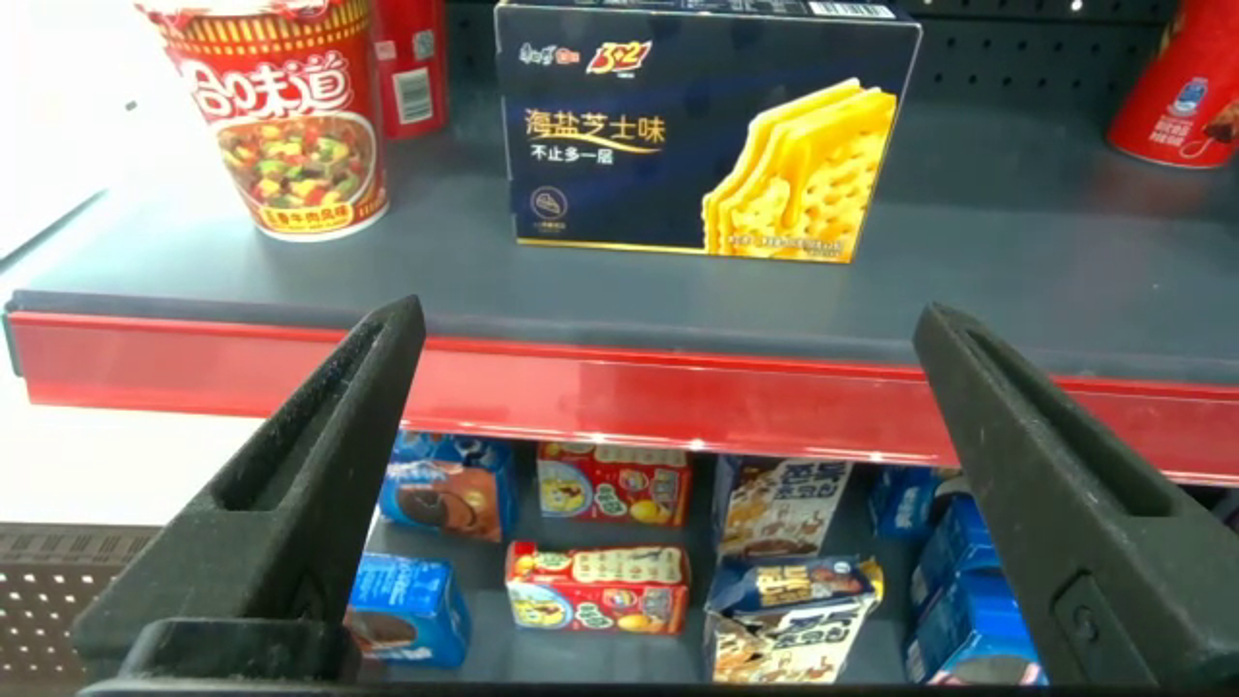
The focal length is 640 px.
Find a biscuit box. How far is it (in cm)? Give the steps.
Position in the image: (701, 126)
Opposite edges: (506, 131), (891, 131)
Size in the image = 891 − 506 = 385 px
Real size ≈ 15.1 cm
Distance from the camera = focal length × real size / size in the image = 640 × 15.1 / 385 = 25.1 cm
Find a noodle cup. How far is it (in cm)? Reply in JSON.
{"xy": [281, 117], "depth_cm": 25.1}
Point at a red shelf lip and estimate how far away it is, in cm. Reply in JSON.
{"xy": [659, 395], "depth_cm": 24.0}
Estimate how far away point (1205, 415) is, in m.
0.224
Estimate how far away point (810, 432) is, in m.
0.240
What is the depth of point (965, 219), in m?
0.312
